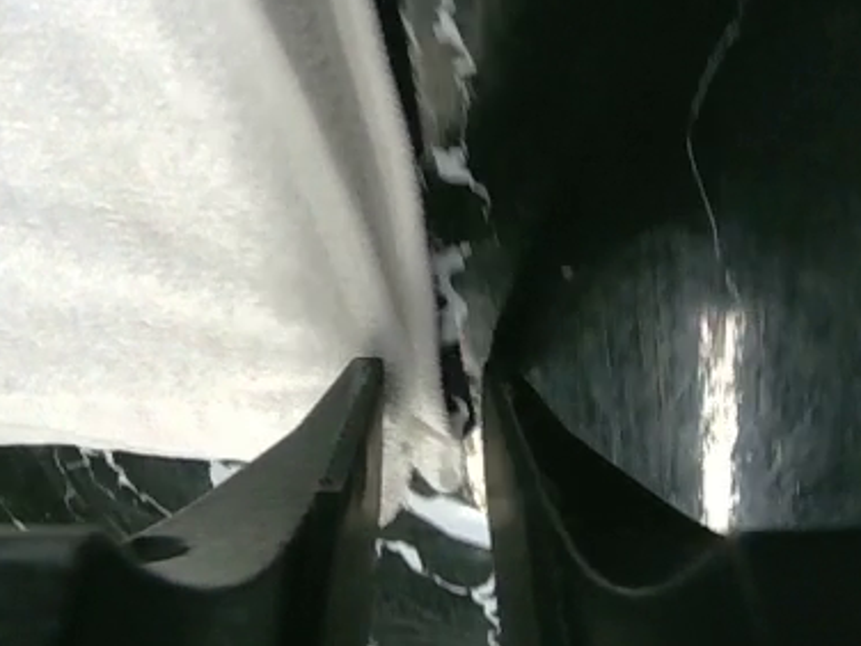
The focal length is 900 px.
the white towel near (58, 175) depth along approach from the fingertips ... 2 cm.
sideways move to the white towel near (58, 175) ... Left 6 cm.
